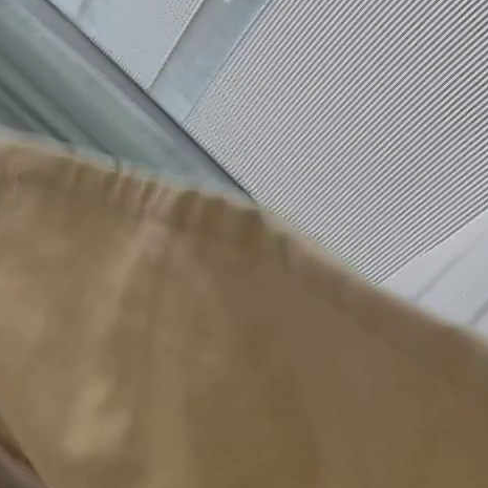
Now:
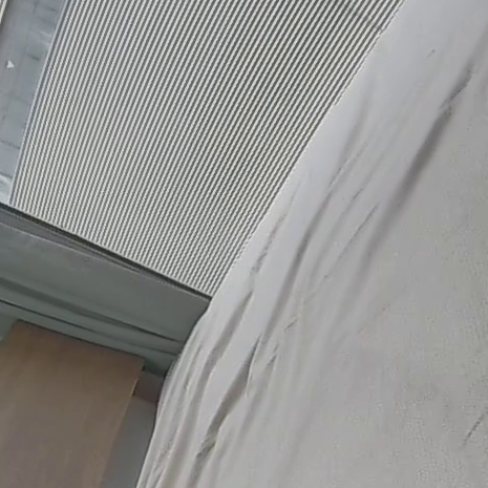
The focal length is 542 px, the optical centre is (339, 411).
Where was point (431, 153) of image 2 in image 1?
out of view
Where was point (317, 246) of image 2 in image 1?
out of view
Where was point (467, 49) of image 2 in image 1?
out of view
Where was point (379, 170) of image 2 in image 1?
out of view
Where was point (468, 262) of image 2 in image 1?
out of view
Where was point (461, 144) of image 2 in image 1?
out of view
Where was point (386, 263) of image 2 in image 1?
out of view
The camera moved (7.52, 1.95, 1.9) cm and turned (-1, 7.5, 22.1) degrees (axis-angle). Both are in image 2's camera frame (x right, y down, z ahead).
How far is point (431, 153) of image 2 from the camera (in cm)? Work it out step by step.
Match in image 1: out of view, so can't triangulate
Estimated depth ≈ 41.1 cm
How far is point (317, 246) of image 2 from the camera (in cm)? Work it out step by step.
Match in image 1: out of view, so can't triangulate
Estimated depth ≈ 59.5 cm
